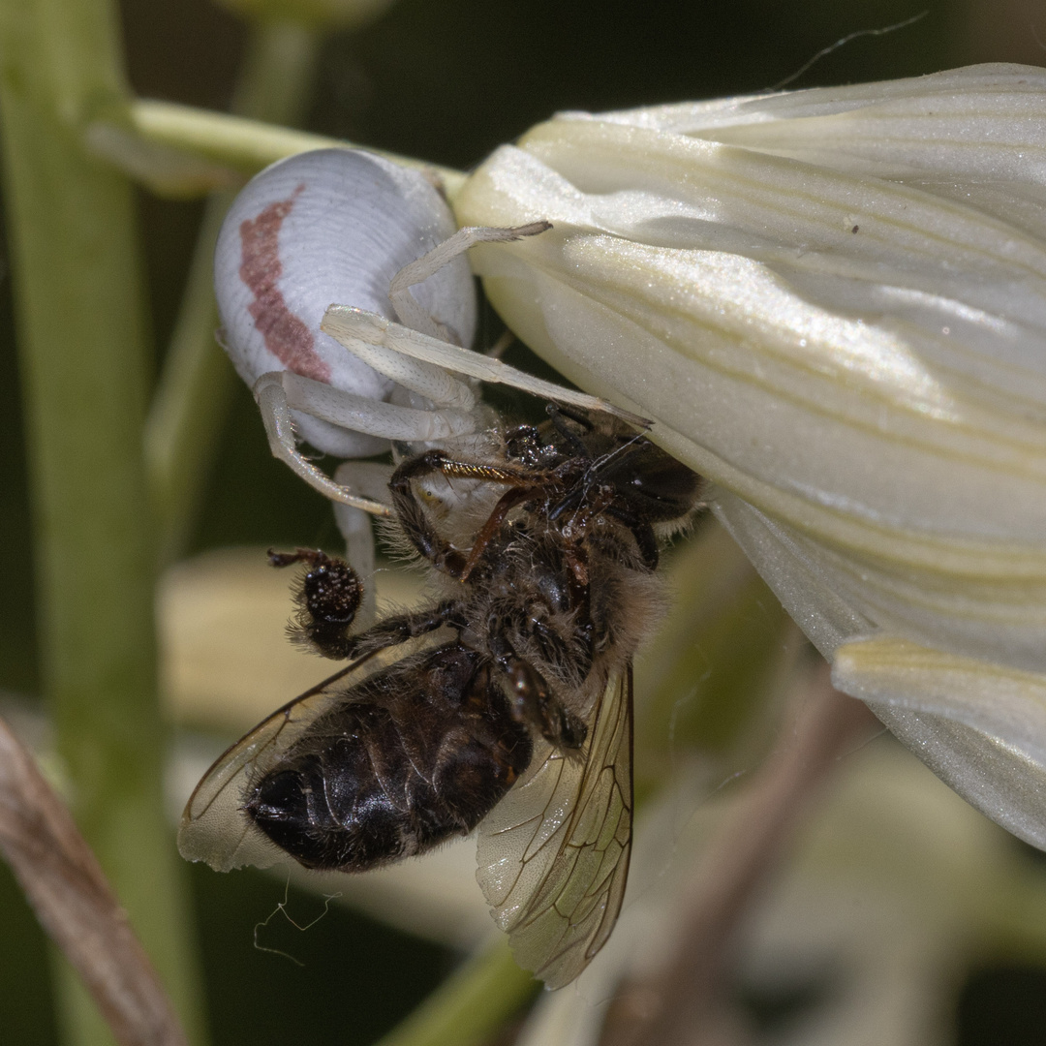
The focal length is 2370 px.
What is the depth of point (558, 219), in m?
0.059
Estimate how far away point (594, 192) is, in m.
0.060
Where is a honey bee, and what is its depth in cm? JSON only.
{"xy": [476, 687], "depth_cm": 5.8}
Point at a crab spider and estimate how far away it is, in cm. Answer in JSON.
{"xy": [368, 335], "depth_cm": 5.7}
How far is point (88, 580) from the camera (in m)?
0.069
